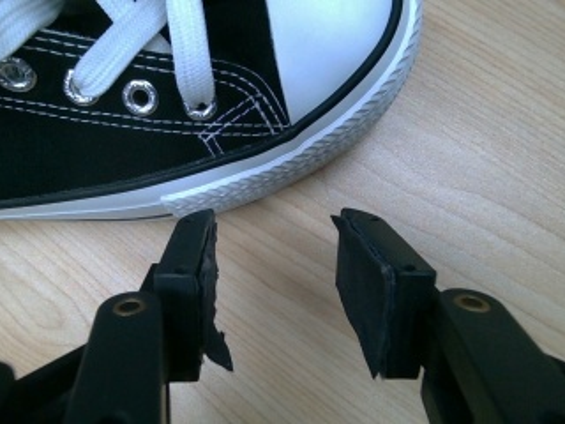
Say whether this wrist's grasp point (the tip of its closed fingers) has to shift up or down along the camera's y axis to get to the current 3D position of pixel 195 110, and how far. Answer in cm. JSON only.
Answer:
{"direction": "up", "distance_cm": 3.5}

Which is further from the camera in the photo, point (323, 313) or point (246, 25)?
point (323, 313)

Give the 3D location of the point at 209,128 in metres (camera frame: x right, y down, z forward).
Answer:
(-0.022, -0.025, 0.111)

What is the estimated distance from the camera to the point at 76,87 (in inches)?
3.86

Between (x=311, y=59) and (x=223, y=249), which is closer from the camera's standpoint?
(x=311, y=59)

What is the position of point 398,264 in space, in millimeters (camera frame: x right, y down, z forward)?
(21, 10, 74)

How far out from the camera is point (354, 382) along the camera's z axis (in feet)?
0.461

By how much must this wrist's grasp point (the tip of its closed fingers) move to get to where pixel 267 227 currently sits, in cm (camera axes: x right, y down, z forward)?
(-0.4, -0.1, 3.5)

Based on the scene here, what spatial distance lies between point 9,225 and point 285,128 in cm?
11.7

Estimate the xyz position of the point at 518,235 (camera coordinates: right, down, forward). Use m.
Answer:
(0.087, 0.009, 0.151)

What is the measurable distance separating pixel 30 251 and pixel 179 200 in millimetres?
72

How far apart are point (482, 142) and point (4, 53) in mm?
160

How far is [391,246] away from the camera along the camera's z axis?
8.1 centimetres

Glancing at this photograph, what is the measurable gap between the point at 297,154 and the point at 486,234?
8.2 centimetres

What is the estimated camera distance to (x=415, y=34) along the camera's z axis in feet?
0.380

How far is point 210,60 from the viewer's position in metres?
0.102

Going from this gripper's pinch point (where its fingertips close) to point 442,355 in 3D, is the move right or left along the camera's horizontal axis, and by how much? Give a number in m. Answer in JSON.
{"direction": "right", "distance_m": 0.030}

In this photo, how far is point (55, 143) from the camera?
106 mm

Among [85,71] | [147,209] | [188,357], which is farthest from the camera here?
[147,209]

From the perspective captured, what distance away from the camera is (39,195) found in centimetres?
11.3

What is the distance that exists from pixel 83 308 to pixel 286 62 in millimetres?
114

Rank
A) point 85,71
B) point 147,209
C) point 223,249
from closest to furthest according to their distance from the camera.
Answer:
1. point 85,71
2. point 147,209
3. point 223,249

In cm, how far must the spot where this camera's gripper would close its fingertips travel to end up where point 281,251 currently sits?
3.5

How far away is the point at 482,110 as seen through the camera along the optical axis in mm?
157

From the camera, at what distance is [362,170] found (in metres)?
0.152

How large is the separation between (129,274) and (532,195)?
156 mm
